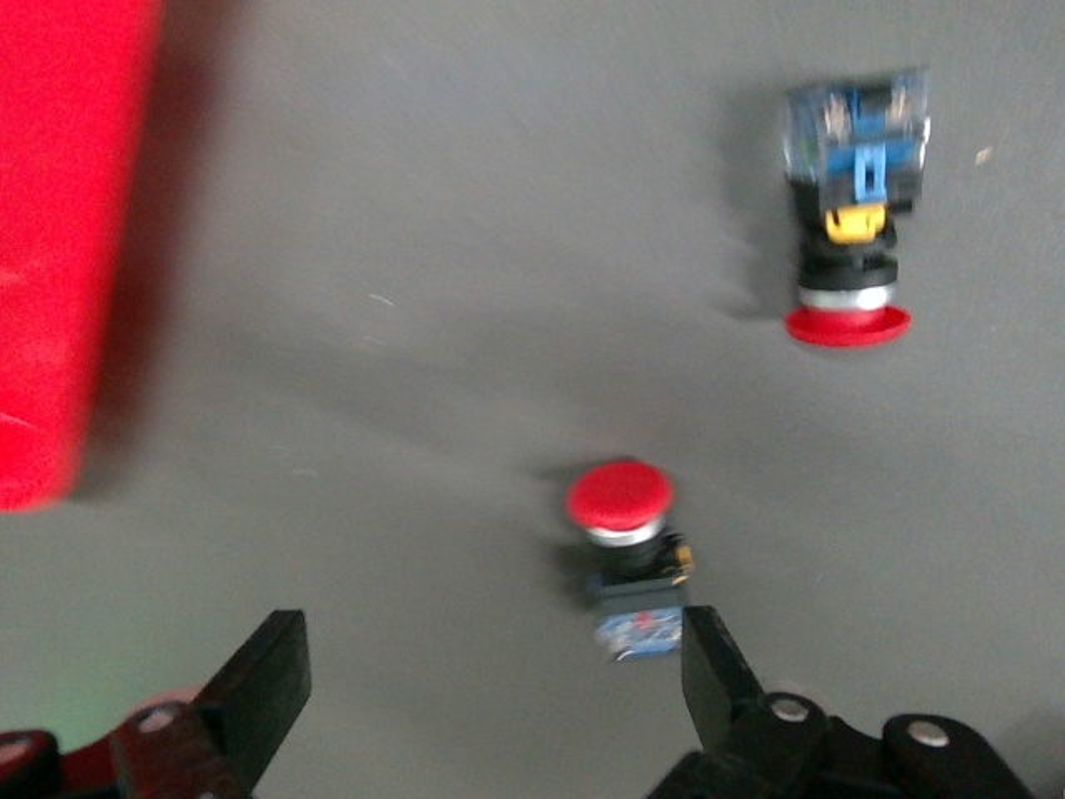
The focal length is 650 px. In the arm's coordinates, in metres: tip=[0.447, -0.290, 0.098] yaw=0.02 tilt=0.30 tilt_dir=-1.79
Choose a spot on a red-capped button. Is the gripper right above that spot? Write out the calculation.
Red-capped button: at (623, 495)
Spot straight below the gripper: (530, 467)
Error right in the image ≈ 0.037 m
Error up in the image ≈ -0.003 m
Image right, in the arm's axes = (cos(yaw), sin(yaw)) = (cos(0.02), sin(0.02)) = (1.000, 0.020)
Image up, in the arm's axes = (-sin(yaw), cos(yaw)) = (-0.020, 1.000)
Move = error right · image right + error up · image up = 0.037 · (1.000, 0.020) + (-0.003) · (-0.020, 1.000) = (0.037, -0.002) m
New position = tip + move = (0.447, -0.290) + (0.037, -0.002) = (0.484, -0.292) m
Distance to move = √(0.037² + (-0.002)²) = 0.037 m
Lined up (within 0.02 m)? 0.037 ≥ 0.02, so no
